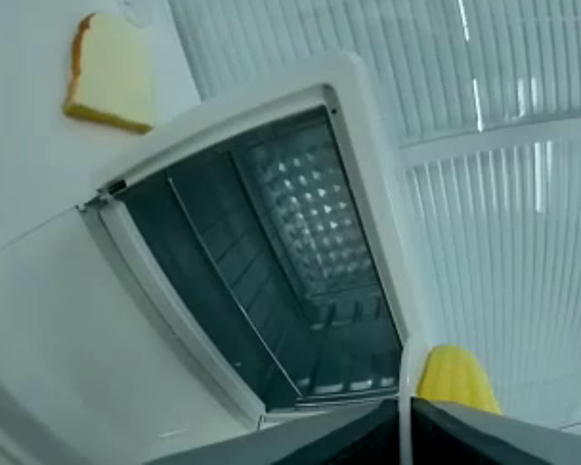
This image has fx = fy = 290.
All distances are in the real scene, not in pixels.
### Judging from the image, how far is point (x=150, y=376) from point (x=457, y=282)?
0.507 m

### Do you think point (x=409, y=307) or point (x=197, y=307) is closer to the camera?
point (x=409, y=307)

### Please report the distance between the lens and point (x=413, y=198).
0.436 m

### Which has the larger depth value, point (x=150, y=376) or point (x=457, y=282)?
point (x=457, y=282)

### Please verify whether the lens is less than 0.6 m from point (x=495, y=98). True or false?
true

